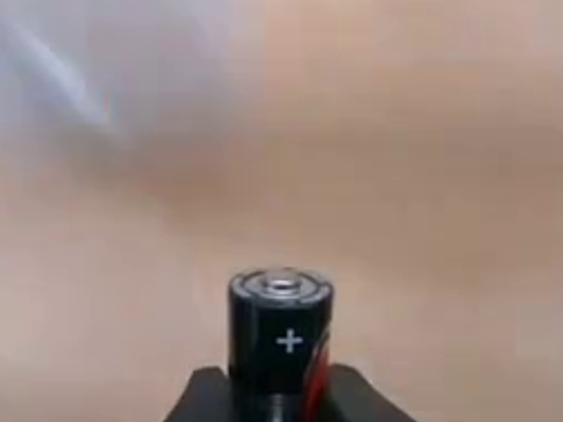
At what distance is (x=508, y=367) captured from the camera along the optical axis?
0.233 m

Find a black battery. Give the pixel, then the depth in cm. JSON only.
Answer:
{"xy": [279, 322], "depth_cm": 8.9}

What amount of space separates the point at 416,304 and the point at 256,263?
0.184 ft

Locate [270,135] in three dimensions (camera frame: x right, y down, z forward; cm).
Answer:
(-0.5, -2.6, 26.4)

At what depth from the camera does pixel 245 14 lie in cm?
27.4

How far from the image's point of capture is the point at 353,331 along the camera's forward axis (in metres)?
0.246

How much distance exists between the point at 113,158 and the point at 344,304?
0.342 ft

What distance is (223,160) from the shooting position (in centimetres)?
26.7

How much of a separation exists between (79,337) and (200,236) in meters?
0.061

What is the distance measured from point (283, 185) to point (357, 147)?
2.8cm

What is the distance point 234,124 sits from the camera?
0.268m

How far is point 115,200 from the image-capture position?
0.275 m

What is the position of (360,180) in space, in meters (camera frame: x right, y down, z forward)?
(0.026, -0.010, 0.254)

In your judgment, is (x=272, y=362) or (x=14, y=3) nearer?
(x=272, y=362)

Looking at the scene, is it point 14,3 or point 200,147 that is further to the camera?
point 14,3

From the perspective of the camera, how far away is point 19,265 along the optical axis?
11.04 inches

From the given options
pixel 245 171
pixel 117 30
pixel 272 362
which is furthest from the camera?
pixel 117 30

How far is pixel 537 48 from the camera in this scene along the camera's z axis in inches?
9.74
